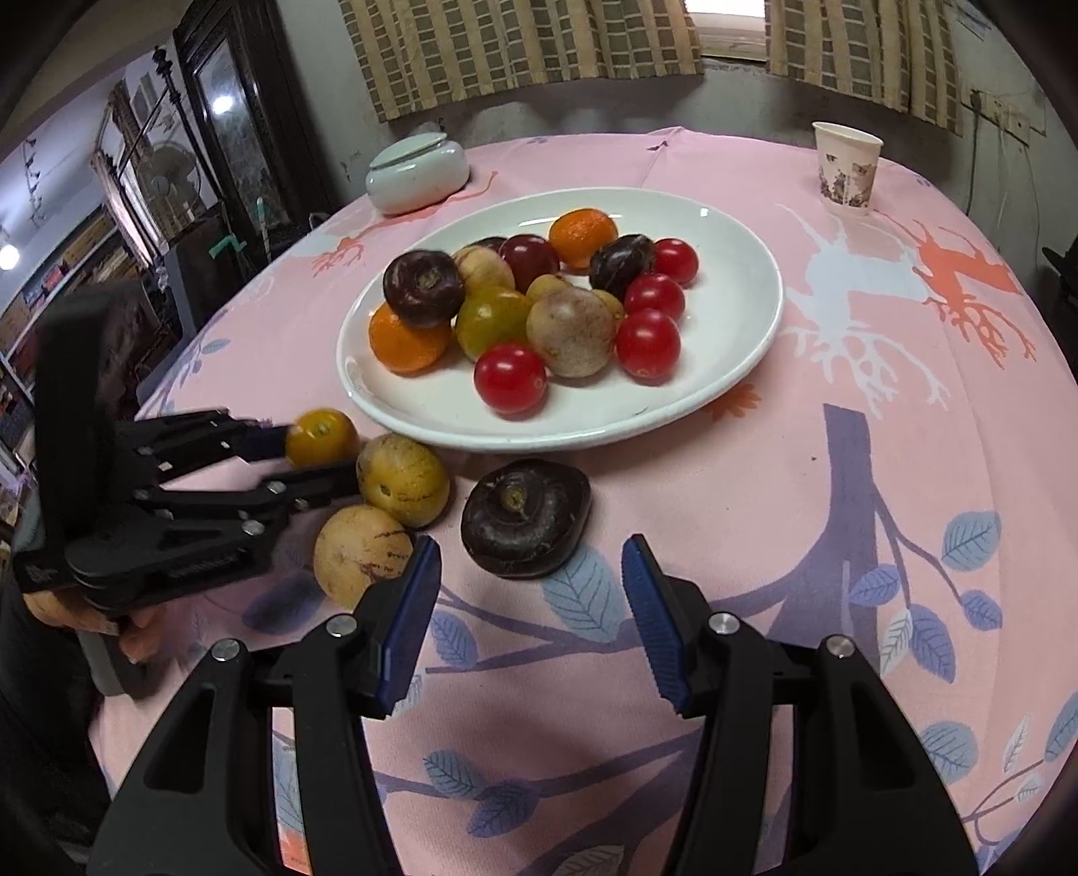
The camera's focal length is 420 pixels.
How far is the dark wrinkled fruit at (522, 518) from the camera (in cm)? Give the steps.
Actual size ≈ 4.4 cm
Edges: (465, 505), (583, 533)
Size in pixels = sqrt((583 - 465)^2 + (533 - 505)^2) = 121 px
Depth = focal length * actual size / size in pixels = 420 * 4.4 / 121 = 15.3 cm
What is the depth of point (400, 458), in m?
0.156
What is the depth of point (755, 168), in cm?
33.8
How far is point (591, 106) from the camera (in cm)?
79.5
